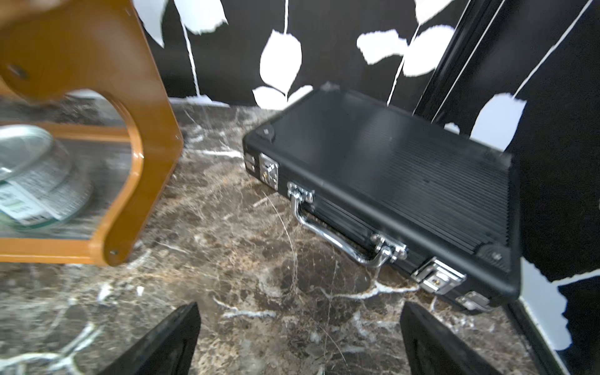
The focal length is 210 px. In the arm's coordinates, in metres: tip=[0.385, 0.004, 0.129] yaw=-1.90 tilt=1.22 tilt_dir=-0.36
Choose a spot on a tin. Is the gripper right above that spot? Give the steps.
Tin: at (55, 184)
Spot straight below the gripper: (289, 355)
Error right in the image: about -0.225 m
Error up in the image: about 0.110 m
Image right, in the arm's axes = (cos(yaw), sin(yaw)) = (cos(-1.90), sin(-1.90)) = (-0.323, -0.946)
Image up, in the arm's axes = (-sin(yaw), cos(yaw)) = (0.946, -0.323)
Move = error right * image right + error up * image up = -0.225 * (-0.323, -0.946) + 0.110 * (0.946, -0.323) = (0.177, 0.177) m
New position = tip + move = (0.385, 0.004) + (0.177, 0.177) = (0.562, 0.181) m
Distance to move = sqrt(0.177^2 + 0.177^2) = 0.250 m
Lined up (within 0.02 m)? 0.250 >= 0.02, so no
